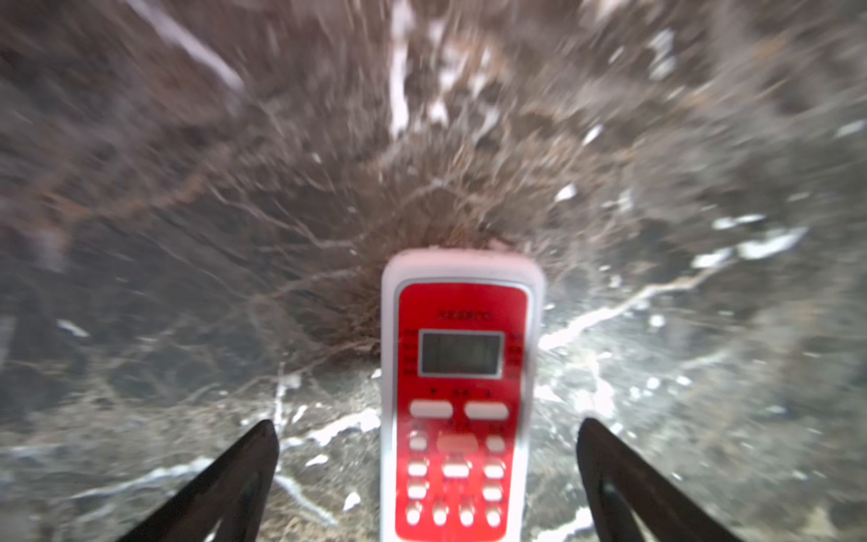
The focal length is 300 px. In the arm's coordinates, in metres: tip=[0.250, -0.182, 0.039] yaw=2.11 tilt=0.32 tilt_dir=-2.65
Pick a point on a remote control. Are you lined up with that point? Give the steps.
Remote control: pixel (459, 399)
Spot straight below the gripper: (420, 412)
Offset right in the picture ≈ 0.014 m
Offset up in the picture ≈ 0.004 m
Picture right, in the arm's axes = (cos(yaw), sin(yaw)) = (cos(2.11), sin(2.11)) = (-0.513, 0.858)
Picture up, in the arm's axes = (-sin(yaw), cos(yaw)) = (-0.858, -0.513)
Move = offset right × picture right + offset up × picture up = 0.014 × (-0.513, 0.858) + 0.004 × (-0.858, -0.513) = (-0.011, 0.010) m
New position = tip + move = (0.250, -0.182) + (-0.011, 0.010) = (0.239, -0.172) m
Distance to move = √((-0.011)² + 0.010²) = 0.015 m
Lined up (within 0.02 m)? 0.015 < 0.02, so yes
